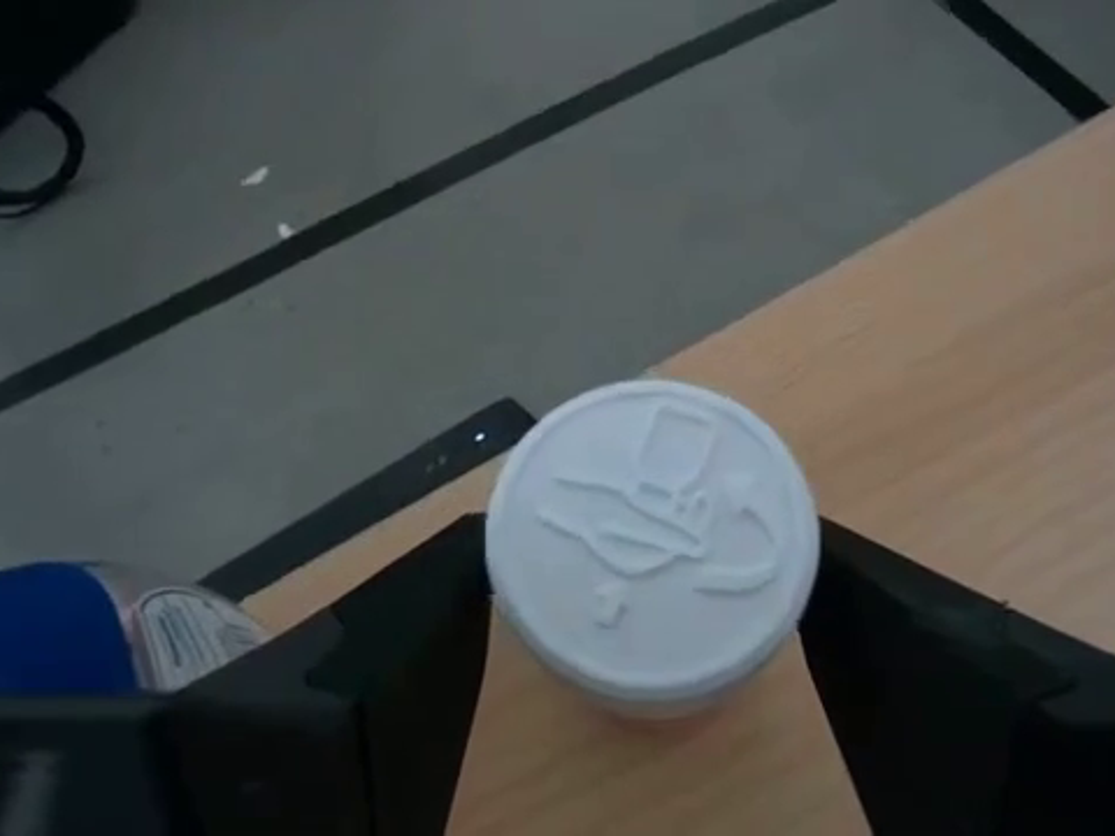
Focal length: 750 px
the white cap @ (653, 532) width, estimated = 4.0 centimeters
